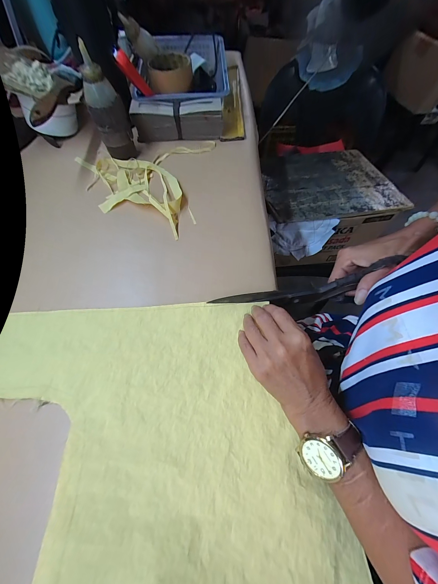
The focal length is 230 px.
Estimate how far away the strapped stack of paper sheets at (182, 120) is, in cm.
41.9
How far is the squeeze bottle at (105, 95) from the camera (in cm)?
36.0
